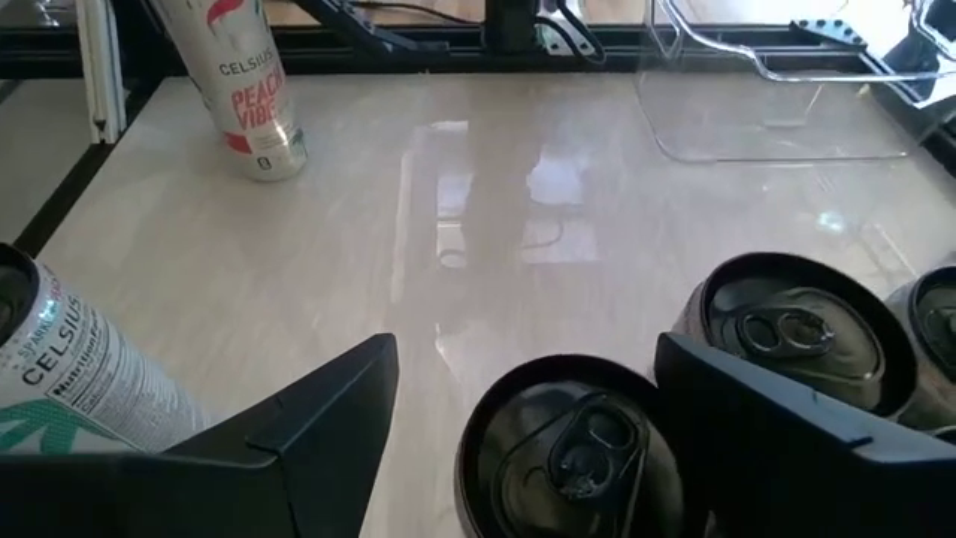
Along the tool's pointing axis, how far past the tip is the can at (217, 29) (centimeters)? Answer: Measured along the approach axis, the fingertips are short of the can at (217, 29) by 23.0 centimeters.
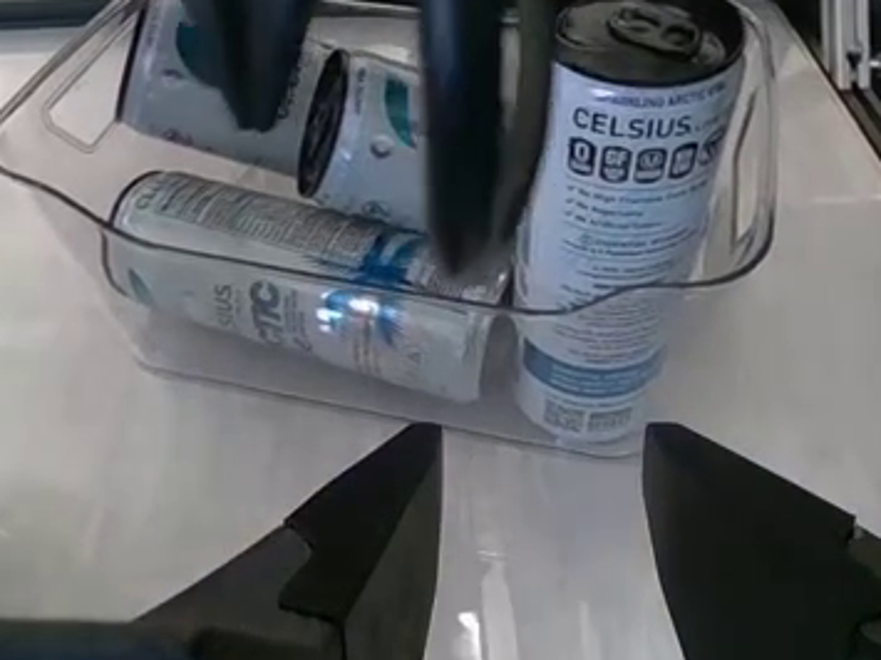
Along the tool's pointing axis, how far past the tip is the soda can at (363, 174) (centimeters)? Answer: Measured along the approach axis, the fingertips are short of the soda can at (363, 174) by 18.5 centimeters.
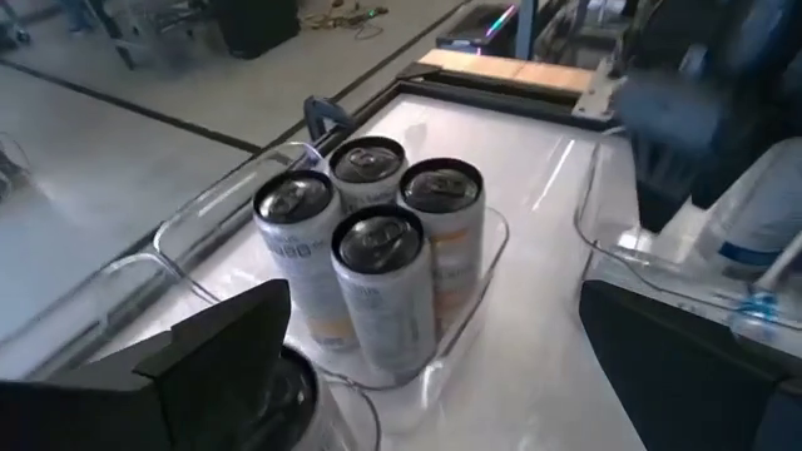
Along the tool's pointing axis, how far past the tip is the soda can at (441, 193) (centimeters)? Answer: Measured along the approach axis, the fingertips are short of the soda can at (441, 193) by 15.5 centimeters.
